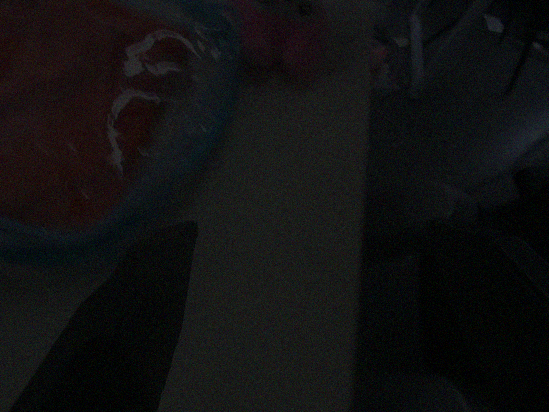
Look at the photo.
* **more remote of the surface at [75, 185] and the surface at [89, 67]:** the surface at [89, 67]
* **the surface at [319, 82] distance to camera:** 32.7 centimeters
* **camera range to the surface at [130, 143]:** 22.1 centimeters
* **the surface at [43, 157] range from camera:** 20.0 centimeters
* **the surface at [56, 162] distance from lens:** 20.1 centimeters
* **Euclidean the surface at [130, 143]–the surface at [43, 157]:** 5.0 centimeters
